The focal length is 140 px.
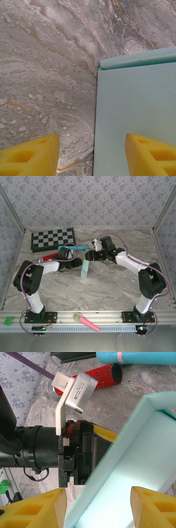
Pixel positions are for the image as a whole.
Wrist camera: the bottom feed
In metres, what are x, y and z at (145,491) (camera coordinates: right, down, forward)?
(0.033, 0.030, 0.081)

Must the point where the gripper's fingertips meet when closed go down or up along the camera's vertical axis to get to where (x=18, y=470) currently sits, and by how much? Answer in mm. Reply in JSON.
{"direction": "down", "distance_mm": 83}

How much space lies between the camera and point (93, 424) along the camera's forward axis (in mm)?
221

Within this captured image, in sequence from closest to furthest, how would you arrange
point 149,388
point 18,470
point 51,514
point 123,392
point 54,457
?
point 51,514 → point 54,457 → point 149,388 → point 123,392 → point 18,470

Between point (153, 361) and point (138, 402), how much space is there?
0.219ft

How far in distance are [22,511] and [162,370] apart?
266 millimetres

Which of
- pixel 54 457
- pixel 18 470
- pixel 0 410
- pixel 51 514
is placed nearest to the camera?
pixel 51 514

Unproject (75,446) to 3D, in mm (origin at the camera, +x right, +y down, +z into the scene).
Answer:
(-15, 8, 169)

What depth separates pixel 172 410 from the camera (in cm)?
20.5

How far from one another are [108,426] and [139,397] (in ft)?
0.261

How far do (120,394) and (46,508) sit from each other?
0.259m

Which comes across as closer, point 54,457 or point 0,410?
point 0,410

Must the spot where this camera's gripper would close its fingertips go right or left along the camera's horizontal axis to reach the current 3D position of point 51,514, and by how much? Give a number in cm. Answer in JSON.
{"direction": "left", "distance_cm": 2.4}

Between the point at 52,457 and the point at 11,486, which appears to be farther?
the point at 11,486

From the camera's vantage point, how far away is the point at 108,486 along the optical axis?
0.136 meters

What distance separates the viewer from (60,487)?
0.164 metres

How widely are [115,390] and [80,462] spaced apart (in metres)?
0.189

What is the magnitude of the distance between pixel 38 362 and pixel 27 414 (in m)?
0.212

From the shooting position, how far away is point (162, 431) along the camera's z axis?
11.1cm

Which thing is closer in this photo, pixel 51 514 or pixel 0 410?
pixel 51 514

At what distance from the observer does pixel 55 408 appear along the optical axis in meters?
0.446

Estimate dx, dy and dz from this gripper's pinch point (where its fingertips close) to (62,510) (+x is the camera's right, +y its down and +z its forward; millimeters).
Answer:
(-22, 7, -6)

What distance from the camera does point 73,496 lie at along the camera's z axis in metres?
0.322

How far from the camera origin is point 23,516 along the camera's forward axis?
0.062m

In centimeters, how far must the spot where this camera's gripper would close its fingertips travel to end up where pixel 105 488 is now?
4.7

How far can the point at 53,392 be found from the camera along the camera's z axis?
394mm

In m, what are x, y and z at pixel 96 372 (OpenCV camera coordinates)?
(0.017, -0.135, 0.284)
